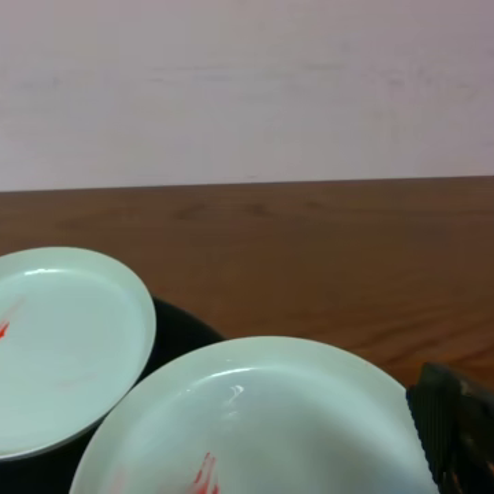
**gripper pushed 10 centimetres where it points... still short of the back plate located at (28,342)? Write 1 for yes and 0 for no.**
1

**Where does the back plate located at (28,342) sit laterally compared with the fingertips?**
Left 11.4 centimetres

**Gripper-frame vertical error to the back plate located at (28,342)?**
Down 13.0 centimetres

